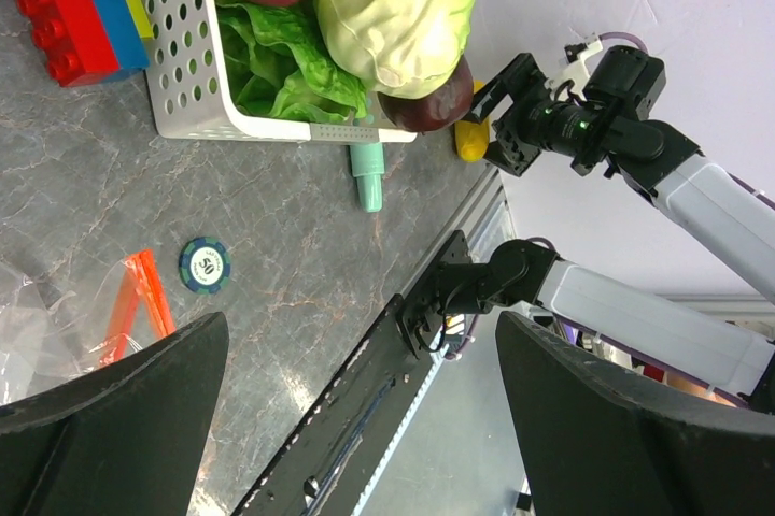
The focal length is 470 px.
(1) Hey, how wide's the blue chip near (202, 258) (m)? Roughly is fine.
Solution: 0.04
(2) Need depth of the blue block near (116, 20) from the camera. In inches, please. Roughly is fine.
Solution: 10
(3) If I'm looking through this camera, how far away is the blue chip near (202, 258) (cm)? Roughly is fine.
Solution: 32
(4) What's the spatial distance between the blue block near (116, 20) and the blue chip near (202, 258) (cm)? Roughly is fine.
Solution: 15
